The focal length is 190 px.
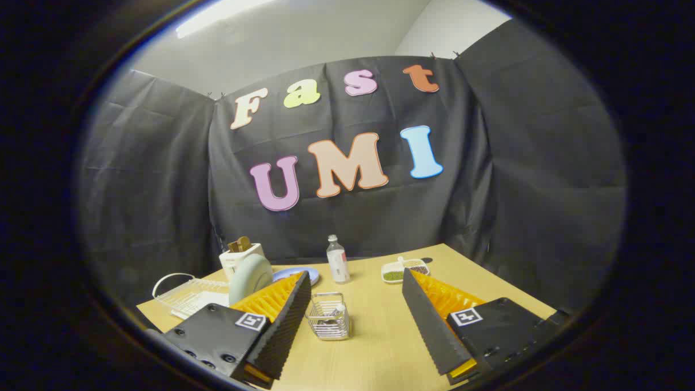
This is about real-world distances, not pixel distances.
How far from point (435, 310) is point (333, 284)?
573mm

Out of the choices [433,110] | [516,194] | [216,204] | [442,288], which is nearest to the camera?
[442,288]

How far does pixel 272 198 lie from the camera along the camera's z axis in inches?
38.65

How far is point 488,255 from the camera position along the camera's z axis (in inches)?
31.31

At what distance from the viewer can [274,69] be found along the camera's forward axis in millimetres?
1041

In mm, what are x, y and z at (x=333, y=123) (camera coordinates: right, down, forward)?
(-80, -444, 943)

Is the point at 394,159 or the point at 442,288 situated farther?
the point at 394,159

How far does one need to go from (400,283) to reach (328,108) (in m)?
1.020

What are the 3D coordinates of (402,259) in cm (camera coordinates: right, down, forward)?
(20.2, 27.6, 64.2)

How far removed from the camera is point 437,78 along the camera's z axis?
2.865ft

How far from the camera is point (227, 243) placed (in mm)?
997

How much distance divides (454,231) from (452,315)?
0.896 m

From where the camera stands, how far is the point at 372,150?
2.974 feet

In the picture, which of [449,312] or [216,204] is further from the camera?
[216,204]

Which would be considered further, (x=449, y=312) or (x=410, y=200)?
(x=410, y=200)

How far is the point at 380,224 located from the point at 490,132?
2.870ft

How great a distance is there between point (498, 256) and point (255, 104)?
1.840 metres

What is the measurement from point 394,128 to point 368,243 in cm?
69.5

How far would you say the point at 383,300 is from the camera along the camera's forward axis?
1.392 feet

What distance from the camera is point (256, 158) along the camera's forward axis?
997 millimetres

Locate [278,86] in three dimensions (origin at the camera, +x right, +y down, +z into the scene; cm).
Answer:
(-48.4, -85.9, 100.7)

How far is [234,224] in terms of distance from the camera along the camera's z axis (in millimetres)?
999

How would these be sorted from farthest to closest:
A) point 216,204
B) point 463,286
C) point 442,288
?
point 216,204 > point 463,286 > point 442,288
